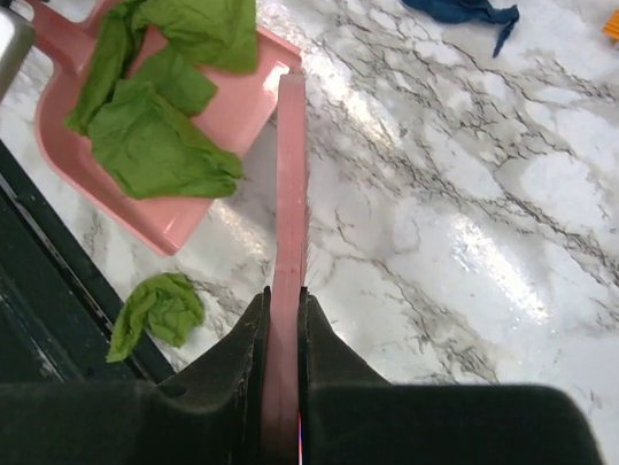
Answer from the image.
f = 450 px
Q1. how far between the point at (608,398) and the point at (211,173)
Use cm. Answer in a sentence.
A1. That's roughly 32 cm.

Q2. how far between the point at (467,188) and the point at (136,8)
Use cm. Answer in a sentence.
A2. That's roughly 25 cm.

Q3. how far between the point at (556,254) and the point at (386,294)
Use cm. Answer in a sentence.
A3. That's roughly 13 cm.

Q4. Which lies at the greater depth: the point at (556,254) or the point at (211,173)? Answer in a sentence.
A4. The more distant is the point at (556,254).

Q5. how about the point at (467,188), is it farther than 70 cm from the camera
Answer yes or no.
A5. No.

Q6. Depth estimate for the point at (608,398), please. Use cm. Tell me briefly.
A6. Roughly 32 cm from the viewpoint.

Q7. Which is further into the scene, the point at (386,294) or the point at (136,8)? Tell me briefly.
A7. The point at (386,294).

